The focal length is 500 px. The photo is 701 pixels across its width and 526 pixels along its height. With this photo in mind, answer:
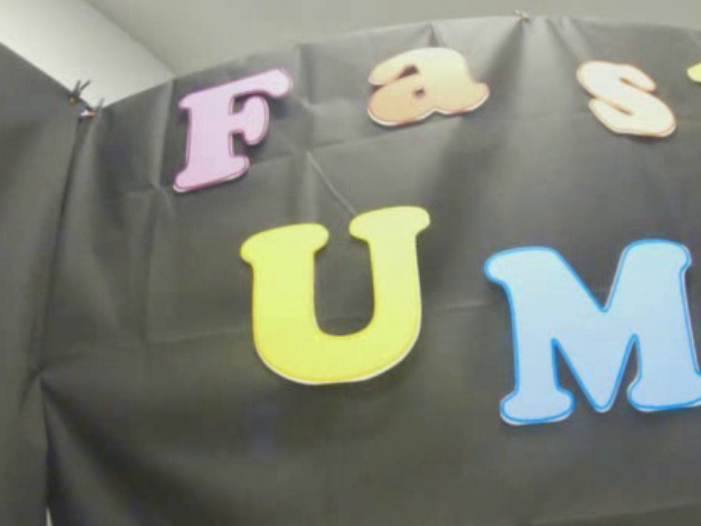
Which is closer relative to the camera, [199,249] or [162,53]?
[199,249]

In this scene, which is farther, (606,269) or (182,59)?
(182,59)

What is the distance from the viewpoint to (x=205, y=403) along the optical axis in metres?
0.849

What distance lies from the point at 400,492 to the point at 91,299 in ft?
2.677

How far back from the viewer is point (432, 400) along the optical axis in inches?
30.20

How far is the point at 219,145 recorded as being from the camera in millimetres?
1127

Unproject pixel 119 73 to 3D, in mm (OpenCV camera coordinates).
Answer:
(-1254, -1330, 2425)

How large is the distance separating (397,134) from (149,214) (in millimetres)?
587

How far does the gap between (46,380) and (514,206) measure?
42.10 inches

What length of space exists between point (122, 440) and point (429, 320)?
66.5 centimetres

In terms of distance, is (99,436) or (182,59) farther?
(182,59)

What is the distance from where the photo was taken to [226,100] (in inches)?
47.06

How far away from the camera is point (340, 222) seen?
94.2cm

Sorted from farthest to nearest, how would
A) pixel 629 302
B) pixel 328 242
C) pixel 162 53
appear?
pixel 162 53 > pixel 328 242 > pixel 629 302

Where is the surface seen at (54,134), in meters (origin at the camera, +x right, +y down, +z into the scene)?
(-0.830, -0.487, 1.216)

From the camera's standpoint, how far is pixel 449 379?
0.774m

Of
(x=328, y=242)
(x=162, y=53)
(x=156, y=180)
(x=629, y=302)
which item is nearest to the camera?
(x=629, y=302)

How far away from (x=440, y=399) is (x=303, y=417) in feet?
0.788

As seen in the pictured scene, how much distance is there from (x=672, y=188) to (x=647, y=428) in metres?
0.521

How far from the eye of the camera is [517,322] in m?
0.781

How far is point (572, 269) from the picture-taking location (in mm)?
796

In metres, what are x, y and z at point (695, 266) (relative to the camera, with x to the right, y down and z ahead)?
(0.616, -0.039, 0.734)

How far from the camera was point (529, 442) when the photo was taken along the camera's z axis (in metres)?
0.695
